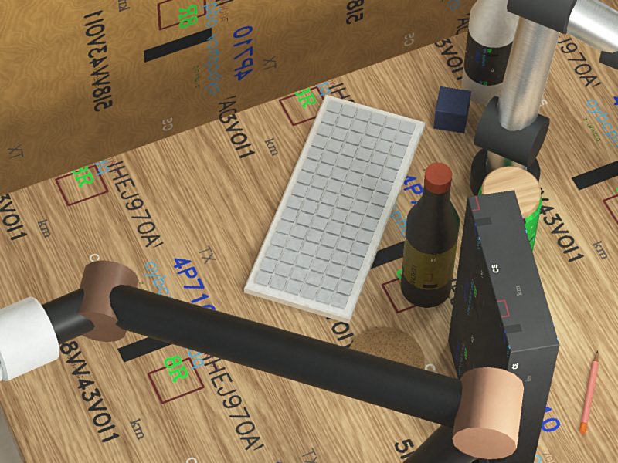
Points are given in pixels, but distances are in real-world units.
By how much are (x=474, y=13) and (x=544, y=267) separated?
31.5 cm

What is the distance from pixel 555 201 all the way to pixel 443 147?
15.5 cm

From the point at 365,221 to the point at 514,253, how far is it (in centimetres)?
38.6

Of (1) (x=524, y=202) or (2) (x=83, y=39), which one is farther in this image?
(2) (x=83, y=39)

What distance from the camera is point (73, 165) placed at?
119.11 inches

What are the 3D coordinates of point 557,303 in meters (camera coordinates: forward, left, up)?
(2.543, -0.292, -0.085)

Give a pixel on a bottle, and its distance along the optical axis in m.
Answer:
(430, 241), 2.421 m

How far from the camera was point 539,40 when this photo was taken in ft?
7.94

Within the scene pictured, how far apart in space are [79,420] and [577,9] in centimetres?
72.3

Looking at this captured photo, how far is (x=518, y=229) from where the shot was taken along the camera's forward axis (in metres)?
2.24

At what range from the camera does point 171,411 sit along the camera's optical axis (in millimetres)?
2456

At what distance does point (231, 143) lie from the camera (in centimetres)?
266.4

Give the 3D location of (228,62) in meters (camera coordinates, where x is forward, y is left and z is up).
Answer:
(2.990, 0.111, 0.234)

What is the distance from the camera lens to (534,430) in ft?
7.59

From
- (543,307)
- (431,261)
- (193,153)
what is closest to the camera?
(543,307)

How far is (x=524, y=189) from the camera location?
247.9cm

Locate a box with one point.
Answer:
(504,311)

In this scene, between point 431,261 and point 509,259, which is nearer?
point 509,259

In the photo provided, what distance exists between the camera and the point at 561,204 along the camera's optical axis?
262.1 cm
